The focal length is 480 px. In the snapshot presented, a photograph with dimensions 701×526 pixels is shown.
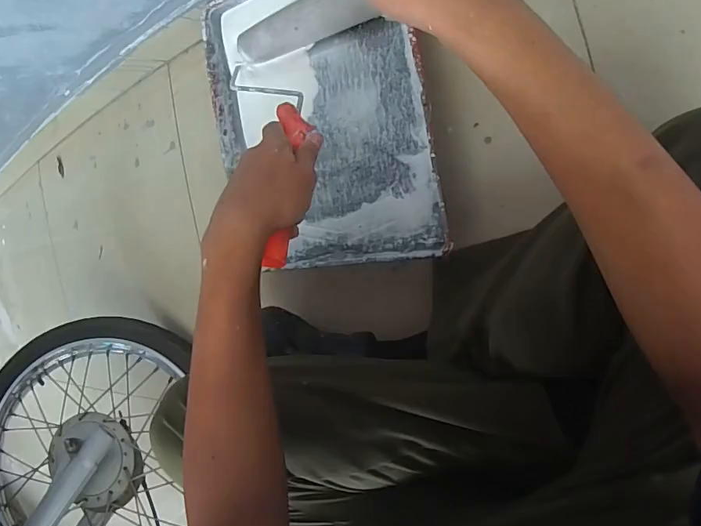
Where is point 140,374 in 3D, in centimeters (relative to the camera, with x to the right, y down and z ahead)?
(-36.9, 19.4, 77.0)

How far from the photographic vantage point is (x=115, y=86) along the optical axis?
76.2 cm

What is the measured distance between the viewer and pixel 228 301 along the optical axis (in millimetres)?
347

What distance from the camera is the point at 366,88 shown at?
517 millimetres

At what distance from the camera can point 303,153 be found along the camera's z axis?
0.43m

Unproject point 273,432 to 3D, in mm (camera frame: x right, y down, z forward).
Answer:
(-62, 131, 354)

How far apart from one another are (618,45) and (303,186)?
0.34m

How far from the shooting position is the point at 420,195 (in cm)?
49.8

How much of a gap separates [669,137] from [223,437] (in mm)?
372

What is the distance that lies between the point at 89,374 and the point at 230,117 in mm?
518

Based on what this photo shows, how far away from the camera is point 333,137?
54.7 centimetres

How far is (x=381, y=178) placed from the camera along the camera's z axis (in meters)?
0.52

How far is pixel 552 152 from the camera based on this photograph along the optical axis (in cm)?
20.7

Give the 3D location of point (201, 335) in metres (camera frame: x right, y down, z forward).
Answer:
(-0.113, 0.055, 0.350)

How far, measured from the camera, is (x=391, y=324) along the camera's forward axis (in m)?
0.59
